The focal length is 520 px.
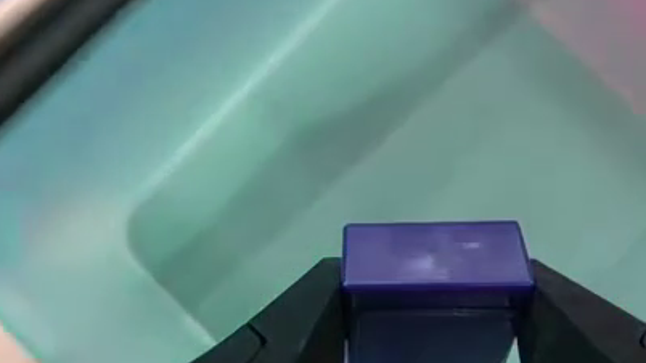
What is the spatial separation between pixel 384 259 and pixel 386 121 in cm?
10.5

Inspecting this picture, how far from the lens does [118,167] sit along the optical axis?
20.1 cm

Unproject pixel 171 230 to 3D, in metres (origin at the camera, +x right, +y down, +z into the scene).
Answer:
(-0.055, 0.018, 0.199)

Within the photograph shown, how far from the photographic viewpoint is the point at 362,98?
195mm

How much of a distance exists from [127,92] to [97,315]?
3.25 inches

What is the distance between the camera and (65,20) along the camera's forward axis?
20.3 cm

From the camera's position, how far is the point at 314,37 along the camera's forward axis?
199 mm

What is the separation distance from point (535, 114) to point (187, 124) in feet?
0.423

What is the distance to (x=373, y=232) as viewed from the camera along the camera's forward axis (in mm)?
101

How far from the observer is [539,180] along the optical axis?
18.3cm

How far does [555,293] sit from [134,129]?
0.165 m

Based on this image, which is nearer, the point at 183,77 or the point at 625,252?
the point at 625,252

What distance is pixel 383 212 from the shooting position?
189 millimetres

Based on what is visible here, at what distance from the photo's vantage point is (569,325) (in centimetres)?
7.3

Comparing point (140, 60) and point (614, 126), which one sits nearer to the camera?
point (614, 126)

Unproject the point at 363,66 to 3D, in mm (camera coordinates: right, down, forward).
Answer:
(16, -43, 196)

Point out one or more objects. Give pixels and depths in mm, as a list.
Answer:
- small blue block [436,265]: 94 mm
